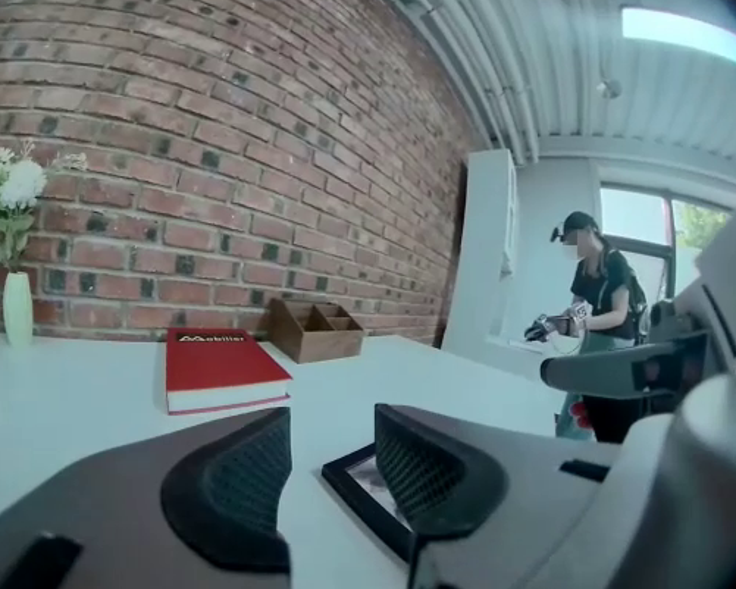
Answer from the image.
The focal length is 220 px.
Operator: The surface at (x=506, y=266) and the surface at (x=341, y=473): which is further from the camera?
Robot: the surface at (x=506, y=266)
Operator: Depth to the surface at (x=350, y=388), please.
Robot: 37.3cm
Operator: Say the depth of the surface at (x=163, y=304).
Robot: 33.3cm
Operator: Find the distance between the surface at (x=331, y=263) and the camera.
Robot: 65.8cm
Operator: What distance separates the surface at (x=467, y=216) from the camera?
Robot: 129.4cm
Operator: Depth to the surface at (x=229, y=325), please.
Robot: 45.1cm
